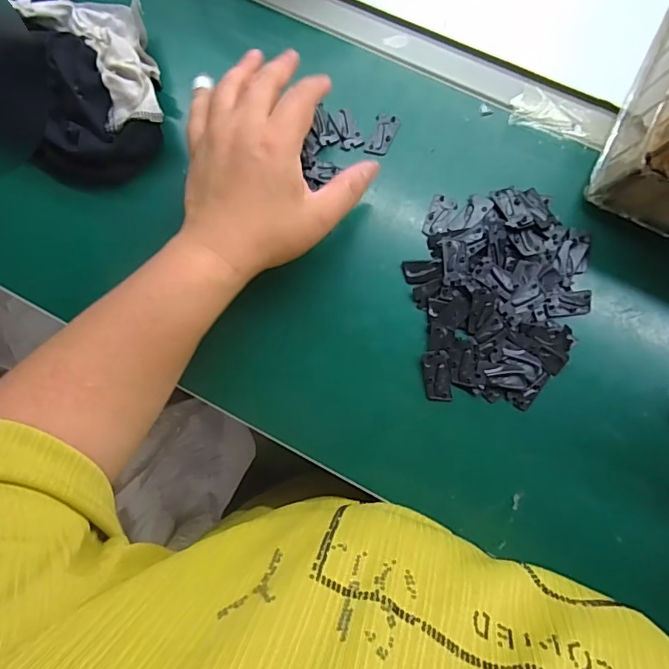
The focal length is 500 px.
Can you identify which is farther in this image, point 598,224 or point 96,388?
point 598,224

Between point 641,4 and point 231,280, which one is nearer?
point 231,280

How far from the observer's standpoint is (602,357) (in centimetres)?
36.0

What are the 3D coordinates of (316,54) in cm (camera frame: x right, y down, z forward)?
(-1.4, -22.5, 39.0)

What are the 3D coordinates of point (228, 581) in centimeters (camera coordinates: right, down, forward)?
(-4.5, 10.4, 21.6)

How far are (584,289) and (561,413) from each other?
90 millimetres

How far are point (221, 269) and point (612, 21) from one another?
1.180 feet

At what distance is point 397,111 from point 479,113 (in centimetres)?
6.2

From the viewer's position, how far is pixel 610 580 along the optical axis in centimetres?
34.1

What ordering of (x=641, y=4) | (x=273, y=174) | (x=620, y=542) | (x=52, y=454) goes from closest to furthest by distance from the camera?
(x=52, y=454) → (x=273, y=174) → (x=620, y=542) → (x=641, y=4)

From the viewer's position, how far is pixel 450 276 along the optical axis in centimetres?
35.7

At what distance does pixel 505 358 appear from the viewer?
13.91 inches

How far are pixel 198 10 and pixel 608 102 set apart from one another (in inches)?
13.19

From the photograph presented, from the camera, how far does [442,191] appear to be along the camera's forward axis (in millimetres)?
374

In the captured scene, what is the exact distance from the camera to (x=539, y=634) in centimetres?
22.9

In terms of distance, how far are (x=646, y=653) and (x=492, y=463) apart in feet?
0.442

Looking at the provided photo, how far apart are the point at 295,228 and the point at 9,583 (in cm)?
22.3

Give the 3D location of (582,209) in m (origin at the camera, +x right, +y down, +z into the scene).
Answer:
(0.179, -0.091, 0.364)

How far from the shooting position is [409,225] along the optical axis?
37.1cm

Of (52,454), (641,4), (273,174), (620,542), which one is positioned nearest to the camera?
(52,454)

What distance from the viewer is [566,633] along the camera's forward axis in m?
0.231

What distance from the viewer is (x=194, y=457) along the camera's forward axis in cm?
93.3

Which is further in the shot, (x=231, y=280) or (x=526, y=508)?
(x=526, y=508)
